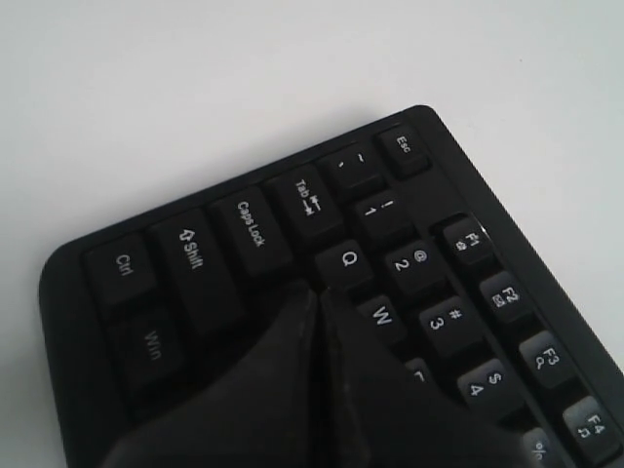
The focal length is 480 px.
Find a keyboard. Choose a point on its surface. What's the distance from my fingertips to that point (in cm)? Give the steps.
Where the fingertips would meet: pixel (317, 348), depth ≈ 12.0 cm
Keyboard: pixel (380, 214), depth ≈ 15.0 cm
Forward = object depth - fingertip depth = 15.0 - 12.0 = 3.0 cm
Right of the fingertips ≈ 2.0 cm
Down from the fingertips ≈ -3.4 cm
Distance = sqrt(forward^2 + right^2 + down^2) = sqrt(3.0^2 + 2.0^2 + (-3.4)^2) = 5.0 cm
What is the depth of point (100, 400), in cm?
12.7
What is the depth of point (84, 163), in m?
0.171
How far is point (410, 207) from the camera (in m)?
0.154
